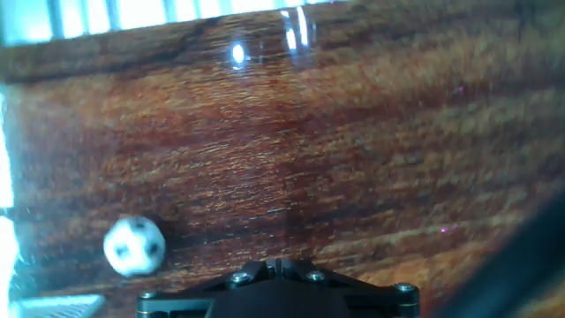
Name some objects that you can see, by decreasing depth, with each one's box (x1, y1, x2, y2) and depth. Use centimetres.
- white plastic object: [0, 216, 19, 317]; 26.4 cm
- white plastic object: [104, 216, 166, 276]; 25.4 cm

